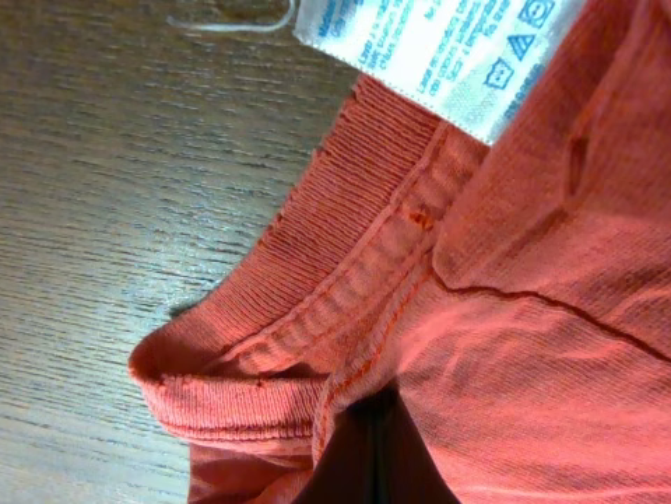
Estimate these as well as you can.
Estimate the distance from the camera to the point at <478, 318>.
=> 74 mm
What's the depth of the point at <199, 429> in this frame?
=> 105 mm
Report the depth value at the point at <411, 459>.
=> 64 mm
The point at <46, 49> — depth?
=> 82 mm
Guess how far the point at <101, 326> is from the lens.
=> 115 mm
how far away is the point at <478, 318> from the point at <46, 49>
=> 86 mm
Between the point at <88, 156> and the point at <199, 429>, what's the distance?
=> 62 mm
